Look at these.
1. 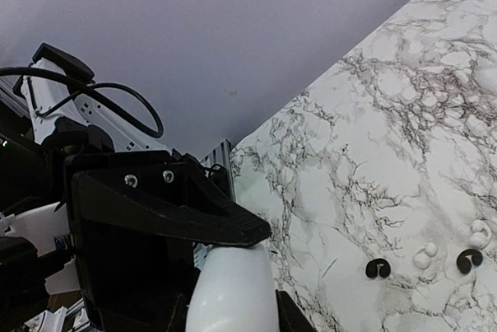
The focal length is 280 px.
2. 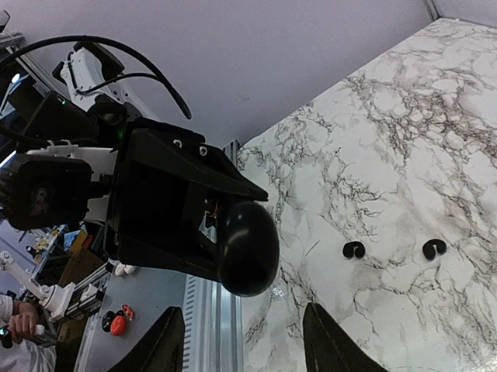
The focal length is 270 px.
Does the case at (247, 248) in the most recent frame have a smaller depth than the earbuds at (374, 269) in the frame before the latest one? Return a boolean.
true
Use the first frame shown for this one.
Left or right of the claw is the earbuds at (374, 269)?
right
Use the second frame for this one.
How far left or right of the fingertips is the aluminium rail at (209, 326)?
left by 4.8 centimeters
